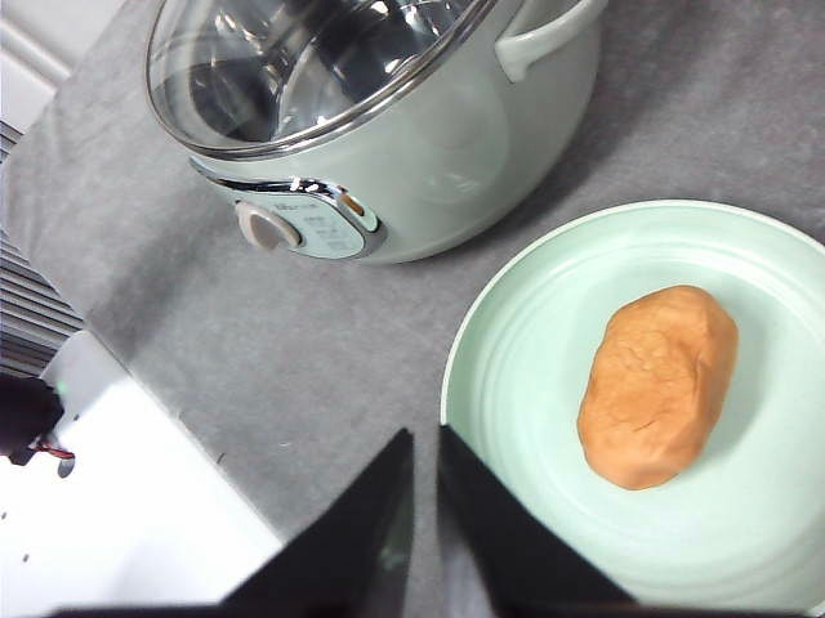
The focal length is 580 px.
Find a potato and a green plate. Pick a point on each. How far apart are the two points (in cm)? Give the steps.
Potato: pixel (665, 357), depth ≈ 23.3 cm
Green plate: pixel (728, 534), depth ≈ 24.8 cm
Gap across the image ≈ 8.3 cm
Depth gap = 24.8 - 23.3 = 1.5 cm
Distance = sqrt(gap across the image^2 + depth gap^2) = sqrt(8.3^2 + 1.5^2) = 8.4 cm
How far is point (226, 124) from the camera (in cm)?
36.6
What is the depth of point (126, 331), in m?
0.481
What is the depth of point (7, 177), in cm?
67.9
